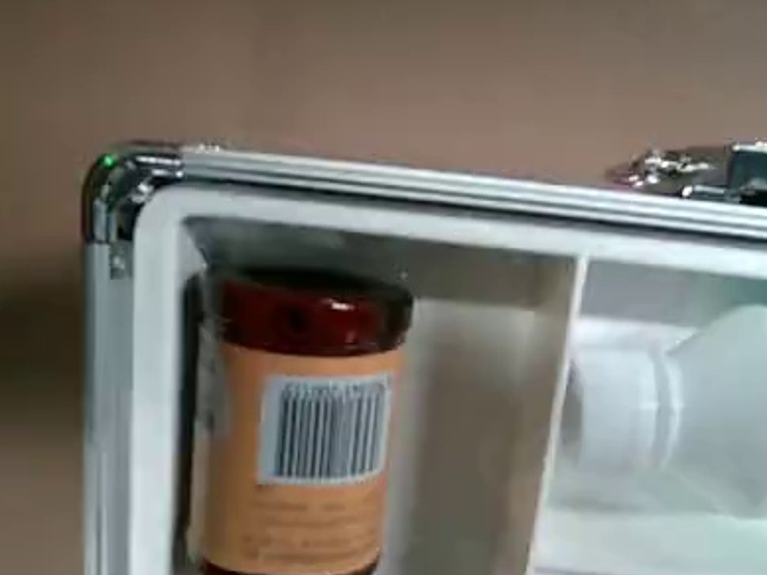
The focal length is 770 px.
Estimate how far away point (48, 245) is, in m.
0.26
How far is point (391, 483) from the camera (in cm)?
18.7
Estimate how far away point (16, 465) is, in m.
0.28
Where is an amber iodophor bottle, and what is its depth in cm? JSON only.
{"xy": [300, 349], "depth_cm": 14.2}
